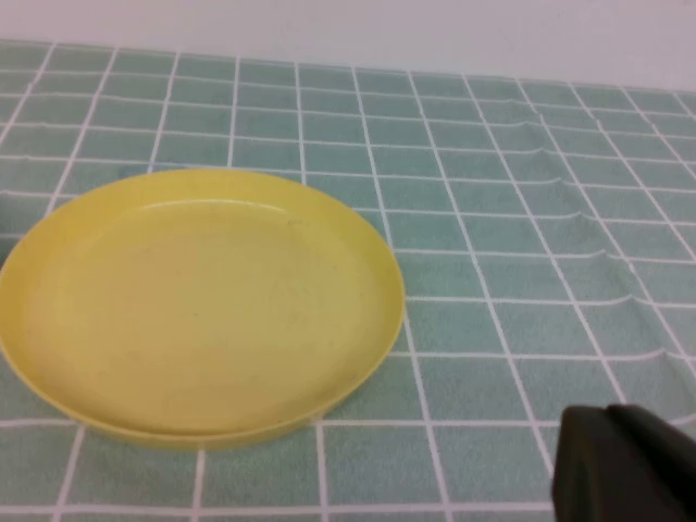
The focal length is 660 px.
What's the distance to point x=274, y=499 from the camera position? Give it in inches. -> 10 inches
How do point x=625, y=315 and point x=381, y=110 compare, which is closer to the camera? -> point x=625, y=315
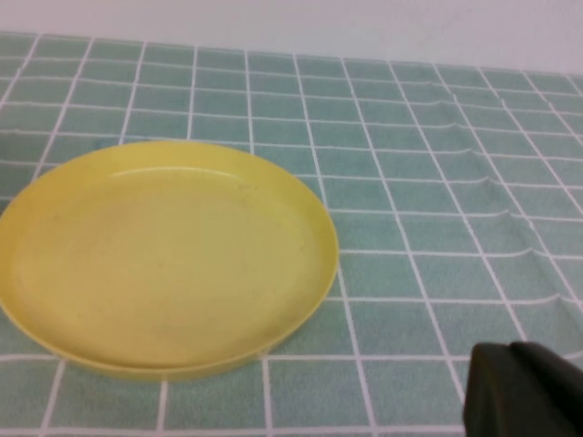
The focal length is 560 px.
What's the distance to point x=441, y=423 from the camera position? Give it in inches. -> 10 inches
How do point x=529, y=195 and point x=394, y=421 compare, which is closer to the camera? -> point x=394, y=421
